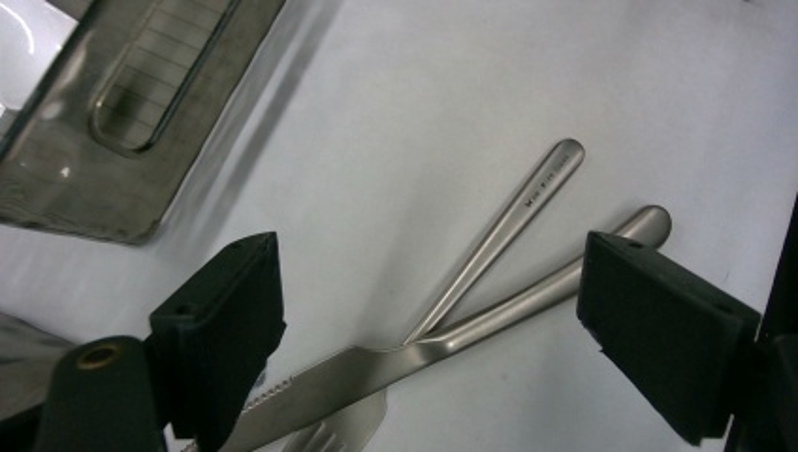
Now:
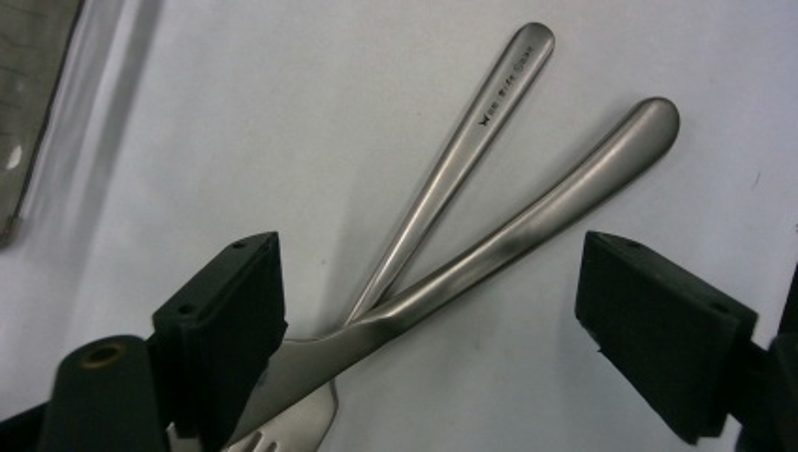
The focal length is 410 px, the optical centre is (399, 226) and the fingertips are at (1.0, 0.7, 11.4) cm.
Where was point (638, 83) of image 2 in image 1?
[642, 193]
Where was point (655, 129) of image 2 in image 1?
[653, 228]
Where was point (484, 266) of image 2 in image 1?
[518, 312]
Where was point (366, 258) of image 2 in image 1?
[425, 294]
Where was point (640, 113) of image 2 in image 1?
[643, 215]
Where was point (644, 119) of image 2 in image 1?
[645, 220]
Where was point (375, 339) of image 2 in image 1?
[425, 358]
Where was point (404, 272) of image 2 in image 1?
[455, 308]
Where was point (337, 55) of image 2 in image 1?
[423, 139]
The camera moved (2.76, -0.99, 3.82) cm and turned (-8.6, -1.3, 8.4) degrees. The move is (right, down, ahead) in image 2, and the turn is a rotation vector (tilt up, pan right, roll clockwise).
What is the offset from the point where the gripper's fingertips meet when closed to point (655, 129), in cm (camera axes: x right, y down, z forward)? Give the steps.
In image 1: (653, 228)
Lens distortion: small, but the parallax is too slight for a reliable depth
Estimated depth ≈ 12.3 cm
Right of the camera = (x - centre x) × depth / focal length = (655 - 399) × 12.3 / 410 = 7.7 cm
Down from the camera = (y - centre y) × depth / focal length = (129 - 226) × 12.3 / 410 = -2.9 cm
From the fingertips = (right, down, depth) - fingertips = (7.7, -2.9, 12.3) - (1.0, 0.7, 11.4) = (6.7, -3.6, 0.9) cm
Between the fingers? no
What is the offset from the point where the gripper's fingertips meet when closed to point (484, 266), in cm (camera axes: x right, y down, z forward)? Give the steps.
In image 1: (518, 312)
Lens distortion: small
Corrected for the turn = (518, 312) rotated by (8.6, 1.3, -8.4) degrees = (533, 231)
Shift in x = 533 - 484 = 49 px
Pixels from centre = 533 - 399 = 134 px
Depth = (focal length × move right - pixels from centre × move ahead) / shift = (410 × 2.76 - 134 × 3.82) / 49 = (1131.6 - 511.88) / 49 = 619.72 / 49 = 12.6 cm
Right of the camera = (x - centre x) × depth / focal length = (484 - 399) × 12.6 / 410 = 2.6 cm
Down from the camera = (y - centre y) × depth / focal length = (266 - 226) × 12.6 / 410 = 1.2 cm
From the fingertips = (right, down, depth) - fingertips = (2.6, 1.2, 12.6) - (1.0, 0.7, 11.4) = (1.6, 0.5, 1.2) cm
Between the fingers? maybe
